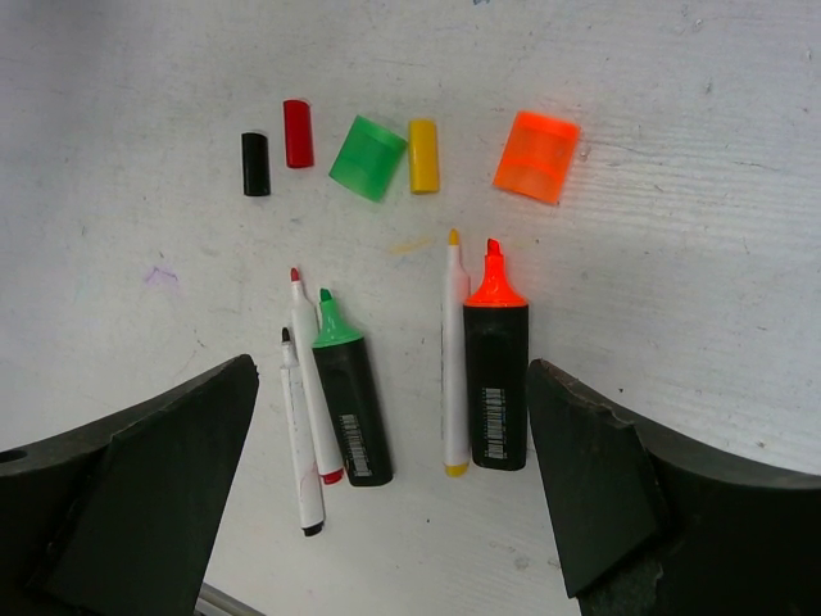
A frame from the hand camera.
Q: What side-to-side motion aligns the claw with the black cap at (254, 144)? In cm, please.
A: 7.2 to the left
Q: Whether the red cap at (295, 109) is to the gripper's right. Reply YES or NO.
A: NO
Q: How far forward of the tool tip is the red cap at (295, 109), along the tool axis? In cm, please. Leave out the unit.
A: 14.5
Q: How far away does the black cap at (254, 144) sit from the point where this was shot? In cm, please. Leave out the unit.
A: 24.9
